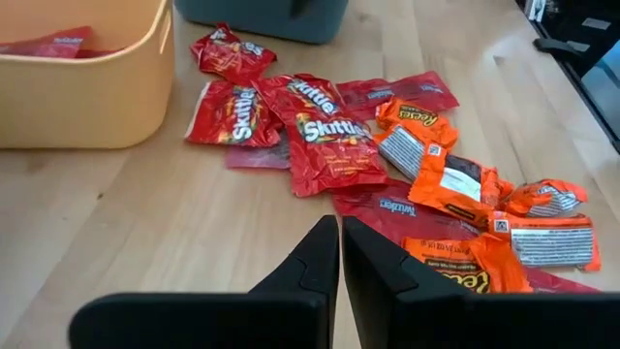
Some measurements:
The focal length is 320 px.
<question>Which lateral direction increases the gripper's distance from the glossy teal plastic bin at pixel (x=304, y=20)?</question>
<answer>right</answer>
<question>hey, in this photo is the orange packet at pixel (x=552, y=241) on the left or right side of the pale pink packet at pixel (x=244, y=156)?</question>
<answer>right</answer>
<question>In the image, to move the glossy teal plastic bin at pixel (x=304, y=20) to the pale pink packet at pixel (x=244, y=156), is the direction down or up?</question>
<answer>down</answer>
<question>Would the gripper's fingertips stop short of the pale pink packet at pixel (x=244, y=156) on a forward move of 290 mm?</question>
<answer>No.</answer>
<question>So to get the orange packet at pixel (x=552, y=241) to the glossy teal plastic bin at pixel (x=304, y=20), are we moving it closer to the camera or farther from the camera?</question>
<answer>farther</answer>
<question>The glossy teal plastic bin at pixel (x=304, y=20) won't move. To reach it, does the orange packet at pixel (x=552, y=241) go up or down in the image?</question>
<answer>up</answer>
